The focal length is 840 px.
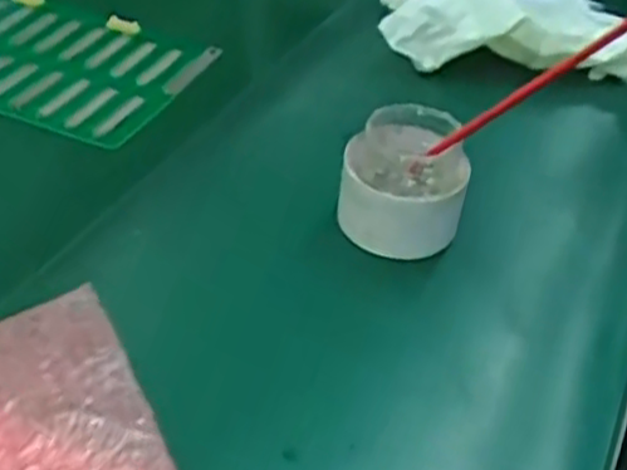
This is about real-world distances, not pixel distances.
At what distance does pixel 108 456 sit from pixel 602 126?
54.3cm

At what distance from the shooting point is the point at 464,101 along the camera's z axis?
0.787 meters

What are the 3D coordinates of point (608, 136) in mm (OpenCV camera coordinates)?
(267, -89, 748)

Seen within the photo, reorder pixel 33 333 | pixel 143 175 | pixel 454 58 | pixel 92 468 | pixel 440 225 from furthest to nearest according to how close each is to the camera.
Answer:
pixel 454 58, pixel 143 175, pixel 440 225, pixel 33 333, pixel 92 468

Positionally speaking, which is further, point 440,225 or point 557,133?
point 557,133

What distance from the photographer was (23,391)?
426 mm

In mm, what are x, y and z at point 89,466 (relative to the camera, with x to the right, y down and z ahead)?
(-102, 106, 386)

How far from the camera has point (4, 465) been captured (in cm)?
38.8

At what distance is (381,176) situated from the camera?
1.824 ft

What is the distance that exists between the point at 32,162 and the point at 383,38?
1.053 feet

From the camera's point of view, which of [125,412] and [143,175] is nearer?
[125,412]

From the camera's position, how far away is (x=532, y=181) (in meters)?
0.736

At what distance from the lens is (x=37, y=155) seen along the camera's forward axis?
67.0 cm

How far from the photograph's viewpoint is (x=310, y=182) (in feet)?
1.924

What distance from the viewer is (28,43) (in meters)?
0.766

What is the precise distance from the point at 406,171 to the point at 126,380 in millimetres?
224

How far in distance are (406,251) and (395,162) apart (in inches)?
2.42

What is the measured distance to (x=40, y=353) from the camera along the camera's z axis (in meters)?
0.447

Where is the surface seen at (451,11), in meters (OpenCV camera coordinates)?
(0.125, -0.202, 0.752)

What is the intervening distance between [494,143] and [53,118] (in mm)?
356

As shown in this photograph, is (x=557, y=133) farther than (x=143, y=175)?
Yes

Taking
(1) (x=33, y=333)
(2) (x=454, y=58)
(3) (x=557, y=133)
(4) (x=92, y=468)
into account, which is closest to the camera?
(4) (x=92, y=468)
